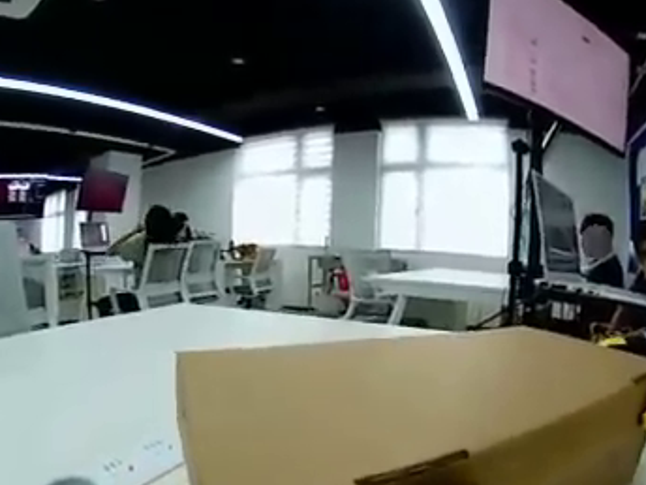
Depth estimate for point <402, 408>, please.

about 139 millimetres

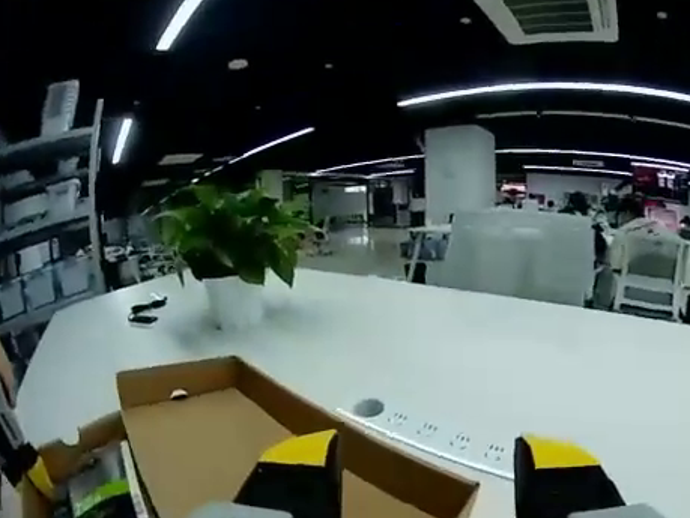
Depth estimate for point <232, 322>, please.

about 699 millimetres

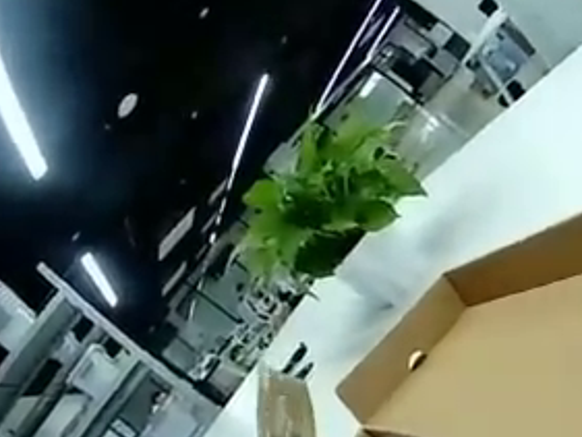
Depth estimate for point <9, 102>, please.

about 1863 millimetres

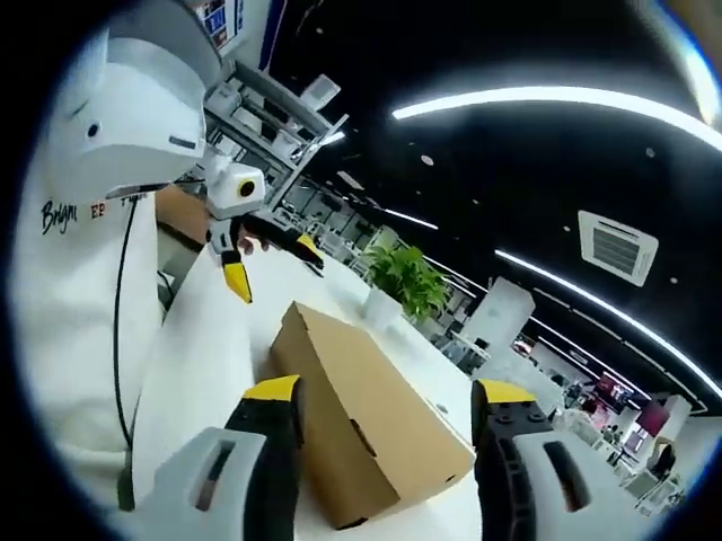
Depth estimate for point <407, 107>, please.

about 2143 millimetres

